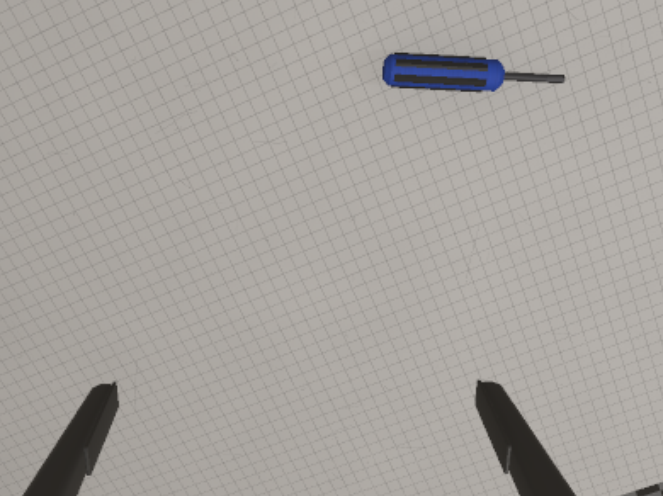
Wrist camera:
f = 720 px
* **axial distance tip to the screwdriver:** 10.8 in
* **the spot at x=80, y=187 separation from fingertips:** 12.6 in
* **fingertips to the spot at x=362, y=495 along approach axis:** 11.8 in
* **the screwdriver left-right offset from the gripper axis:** Right by 3.3 in
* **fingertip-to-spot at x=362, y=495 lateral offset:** Right by 2.0 in
